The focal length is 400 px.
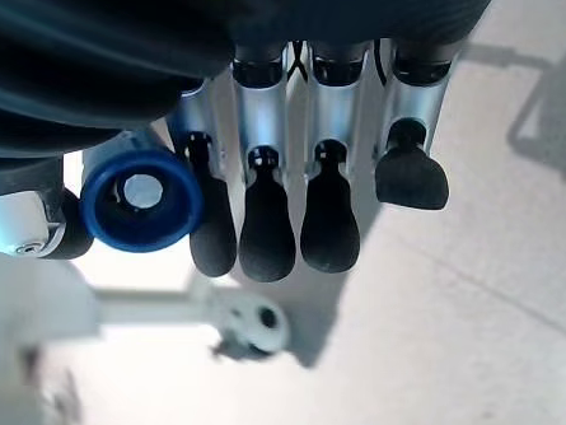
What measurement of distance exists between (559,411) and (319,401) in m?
0.292

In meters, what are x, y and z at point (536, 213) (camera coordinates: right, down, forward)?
(0.259, 0.001, 0.416)

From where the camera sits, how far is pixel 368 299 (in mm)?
530

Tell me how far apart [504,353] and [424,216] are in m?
0.174

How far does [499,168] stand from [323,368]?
344 millimetres

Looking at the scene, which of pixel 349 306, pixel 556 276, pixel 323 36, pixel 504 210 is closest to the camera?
pixel 323 36

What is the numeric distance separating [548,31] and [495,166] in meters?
0.145

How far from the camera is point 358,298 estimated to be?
0.542m

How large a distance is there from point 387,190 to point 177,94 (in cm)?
5.3

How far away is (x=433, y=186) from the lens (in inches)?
3.70

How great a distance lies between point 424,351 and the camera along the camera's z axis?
1.534 feet

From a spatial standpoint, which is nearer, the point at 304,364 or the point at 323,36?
the point at 323,36

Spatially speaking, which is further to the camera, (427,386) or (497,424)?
(427,386)

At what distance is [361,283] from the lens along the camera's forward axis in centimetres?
54.1

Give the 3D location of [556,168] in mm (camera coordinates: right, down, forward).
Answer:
(274, -43, 410)

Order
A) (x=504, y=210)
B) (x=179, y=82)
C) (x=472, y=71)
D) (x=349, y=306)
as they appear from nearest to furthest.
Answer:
(x=179, y=82)
(x=504, y=210)
(x=472, y=71)
(x=349, y=306)

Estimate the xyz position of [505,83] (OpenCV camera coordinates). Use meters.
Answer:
(0.245, -0.141, 0.458)

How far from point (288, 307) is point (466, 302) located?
0.889 ft

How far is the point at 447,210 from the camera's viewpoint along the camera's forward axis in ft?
1.570

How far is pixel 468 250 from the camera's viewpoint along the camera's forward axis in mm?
454

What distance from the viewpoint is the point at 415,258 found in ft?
1.622

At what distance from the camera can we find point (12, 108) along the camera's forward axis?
6.5 cm
